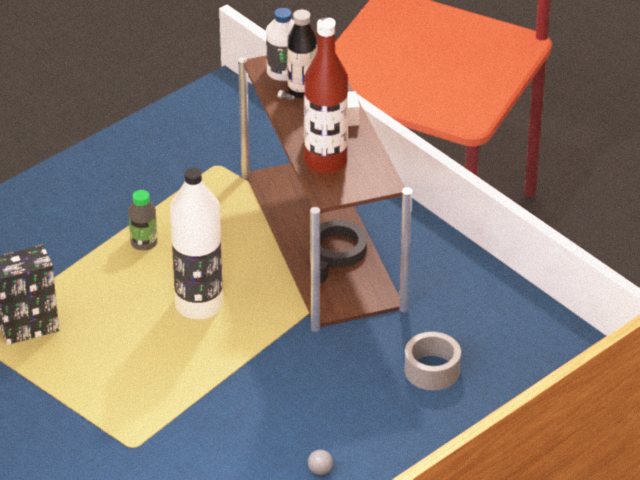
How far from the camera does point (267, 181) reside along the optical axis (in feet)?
15.450

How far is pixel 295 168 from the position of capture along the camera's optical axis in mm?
4311

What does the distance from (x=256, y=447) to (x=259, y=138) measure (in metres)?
0.842

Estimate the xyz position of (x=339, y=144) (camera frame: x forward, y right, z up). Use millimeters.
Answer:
(4268, 34, 168)

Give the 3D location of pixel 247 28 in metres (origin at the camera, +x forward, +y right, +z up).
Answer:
(4.869, -0.145, 0.423)

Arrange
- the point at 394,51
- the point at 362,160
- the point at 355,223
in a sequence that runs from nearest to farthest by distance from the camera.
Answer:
the point at 362,160 → the point at 355,223 → the point at 394,51

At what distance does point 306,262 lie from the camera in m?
4.534

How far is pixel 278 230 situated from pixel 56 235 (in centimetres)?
42.1

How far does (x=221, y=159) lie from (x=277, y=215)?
0.211 meters

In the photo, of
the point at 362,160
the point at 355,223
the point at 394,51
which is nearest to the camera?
the point at 362,160

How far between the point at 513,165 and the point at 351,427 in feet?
5.718

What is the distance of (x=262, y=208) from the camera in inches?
183.05

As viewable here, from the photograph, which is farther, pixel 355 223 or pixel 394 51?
pixel 394 51

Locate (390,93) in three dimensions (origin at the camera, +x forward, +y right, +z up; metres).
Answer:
(5.313, 0.154, 0.320)

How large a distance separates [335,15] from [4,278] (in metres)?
2.207

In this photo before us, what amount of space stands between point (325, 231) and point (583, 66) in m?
1.746

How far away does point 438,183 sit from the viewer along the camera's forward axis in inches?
180.92

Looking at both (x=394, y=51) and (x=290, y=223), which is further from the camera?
(x=394, y=51)

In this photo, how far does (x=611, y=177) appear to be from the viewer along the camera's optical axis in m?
5.812

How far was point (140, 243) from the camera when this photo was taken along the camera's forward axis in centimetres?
455.8

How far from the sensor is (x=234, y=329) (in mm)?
4410

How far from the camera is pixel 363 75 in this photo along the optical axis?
17.588 ft
